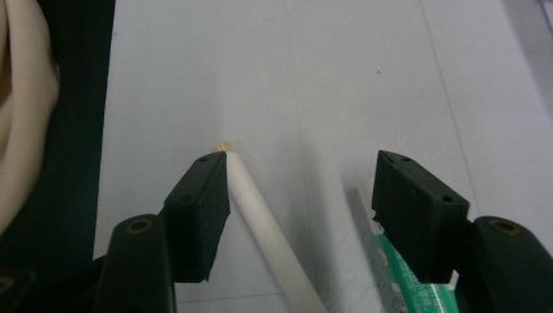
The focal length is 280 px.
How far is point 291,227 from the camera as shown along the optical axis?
0.15 m

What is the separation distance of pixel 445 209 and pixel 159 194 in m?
0.13

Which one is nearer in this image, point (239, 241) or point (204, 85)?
point (239, 241)

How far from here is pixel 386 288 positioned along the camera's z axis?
0.14 metres

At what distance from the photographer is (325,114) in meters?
0.17

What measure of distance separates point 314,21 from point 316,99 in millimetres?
56

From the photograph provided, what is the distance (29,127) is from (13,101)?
2.0cm

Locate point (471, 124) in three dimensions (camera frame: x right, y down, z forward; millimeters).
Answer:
(116, -19, 167)

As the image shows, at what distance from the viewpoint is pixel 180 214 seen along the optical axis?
0.07 meters

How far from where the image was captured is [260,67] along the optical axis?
0.563 ft

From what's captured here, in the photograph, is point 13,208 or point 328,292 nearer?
point 328,292

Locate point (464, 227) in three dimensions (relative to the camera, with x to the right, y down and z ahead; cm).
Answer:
(4.6, 1.8, 6.9)

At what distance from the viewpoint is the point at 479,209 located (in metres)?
0.15

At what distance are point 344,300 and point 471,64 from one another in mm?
162

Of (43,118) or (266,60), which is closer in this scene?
(266,60)

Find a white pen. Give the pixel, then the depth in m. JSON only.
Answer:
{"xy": [257, 210], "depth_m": 0.139}

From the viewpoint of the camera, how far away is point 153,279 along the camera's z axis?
0.05 metres

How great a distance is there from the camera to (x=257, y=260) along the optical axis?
141 mm
